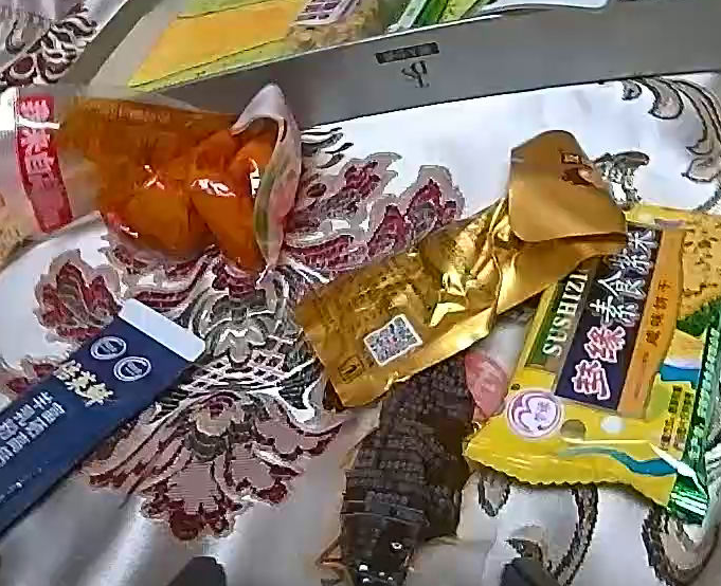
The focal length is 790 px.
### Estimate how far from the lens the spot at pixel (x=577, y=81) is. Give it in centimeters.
28.9cm.

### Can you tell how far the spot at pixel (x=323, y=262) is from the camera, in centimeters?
26.1cm.

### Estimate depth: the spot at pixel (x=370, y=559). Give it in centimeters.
17.5cm.

